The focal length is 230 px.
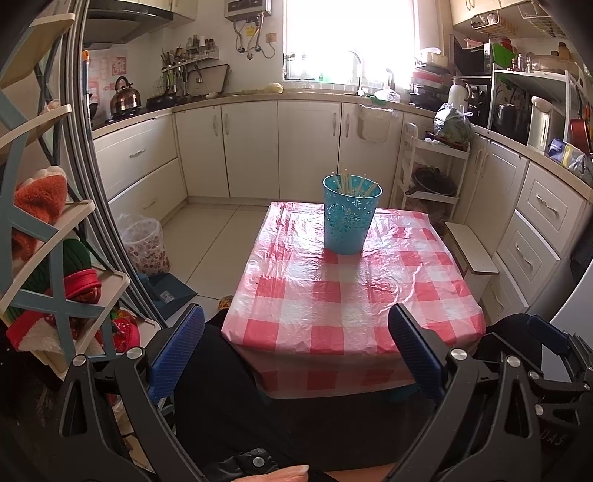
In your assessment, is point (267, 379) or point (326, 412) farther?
point (326, 412)

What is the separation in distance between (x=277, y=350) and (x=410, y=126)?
47.39 inches

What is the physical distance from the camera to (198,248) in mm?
1243

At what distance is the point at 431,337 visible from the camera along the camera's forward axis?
0.076 m

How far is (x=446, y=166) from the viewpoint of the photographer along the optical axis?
1163mm

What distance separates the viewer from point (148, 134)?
41.90 inches

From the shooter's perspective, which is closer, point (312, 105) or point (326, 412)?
point (326, 412)

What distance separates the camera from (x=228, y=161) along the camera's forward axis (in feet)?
4.706

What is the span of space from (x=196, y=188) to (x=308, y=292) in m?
1.460

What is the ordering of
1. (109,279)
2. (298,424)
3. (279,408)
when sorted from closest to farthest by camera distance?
1. (109,279)
2. (298,424)
3. (279,408)

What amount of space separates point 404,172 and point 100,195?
1417 millimetres

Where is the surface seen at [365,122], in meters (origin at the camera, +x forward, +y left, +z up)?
(1.064, -0.379, 0.632)

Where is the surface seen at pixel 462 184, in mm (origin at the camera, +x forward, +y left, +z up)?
(1033, -974, 325)

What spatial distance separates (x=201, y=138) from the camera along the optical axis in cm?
134.5

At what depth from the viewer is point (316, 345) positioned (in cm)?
34.4

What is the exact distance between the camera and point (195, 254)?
1.199 m

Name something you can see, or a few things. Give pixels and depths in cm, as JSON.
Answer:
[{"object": "small waste bin", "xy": [143, 247], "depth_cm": 88.2}, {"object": "red-and-white checked cloth", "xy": [356, 300], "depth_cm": 42.5}, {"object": "blue perforated holder", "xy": [350, 217], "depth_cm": 47.2}]

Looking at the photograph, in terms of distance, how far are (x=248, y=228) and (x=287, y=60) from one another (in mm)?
1409
